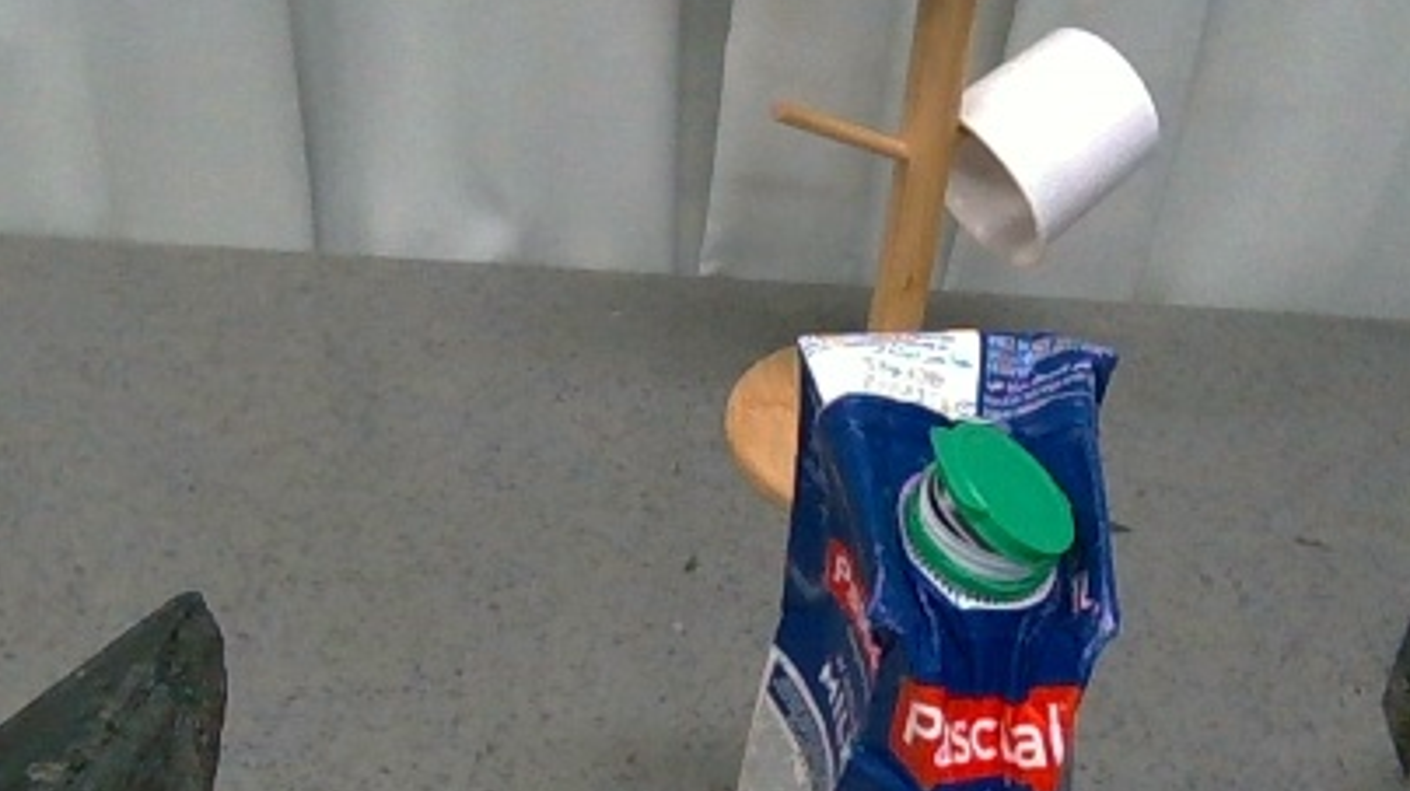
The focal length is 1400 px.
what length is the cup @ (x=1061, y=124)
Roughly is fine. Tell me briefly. I'd guess 4 in.
